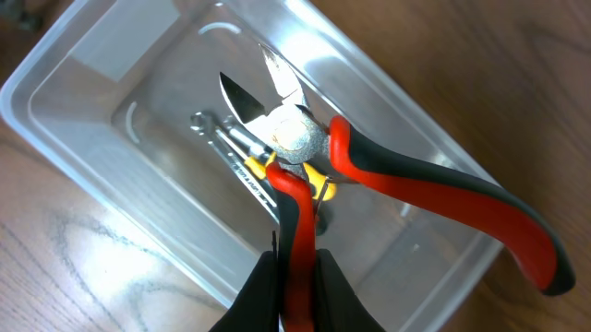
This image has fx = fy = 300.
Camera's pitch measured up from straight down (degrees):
6°
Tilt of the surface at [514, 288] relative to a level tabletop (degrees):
0°
